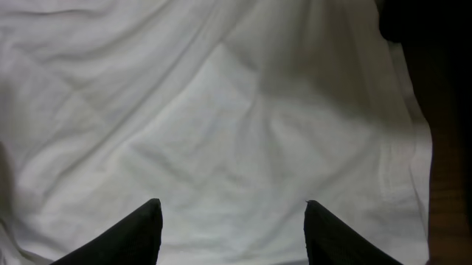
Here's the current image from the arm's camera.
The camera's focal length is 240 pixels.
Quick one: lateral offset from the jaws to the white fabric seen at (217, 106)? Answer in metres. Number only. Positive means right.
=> -0.015
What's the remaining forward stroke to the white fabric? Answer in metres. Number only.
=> 0.126
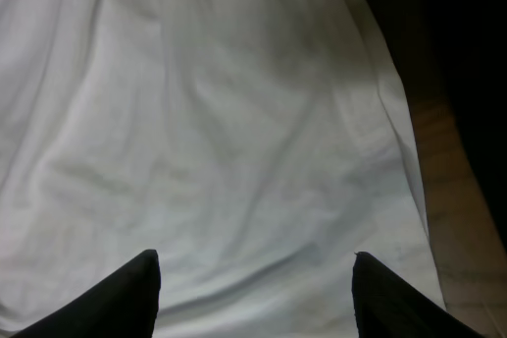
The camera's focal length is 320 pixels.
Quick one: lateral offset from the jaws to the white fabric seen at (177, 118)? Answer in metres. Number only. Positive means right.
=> -0.050
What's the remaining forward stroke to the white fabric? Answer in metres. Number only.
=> 0.118
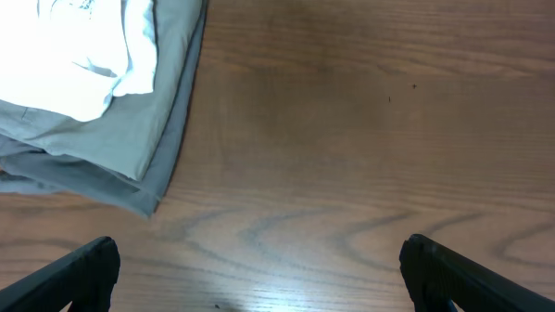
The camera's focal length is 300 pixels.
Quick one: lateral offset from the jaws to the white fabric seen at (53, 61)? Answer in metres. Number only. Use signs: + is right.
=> -0.219
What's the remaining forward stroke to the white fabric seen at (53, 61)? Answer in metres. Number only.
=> 0.251
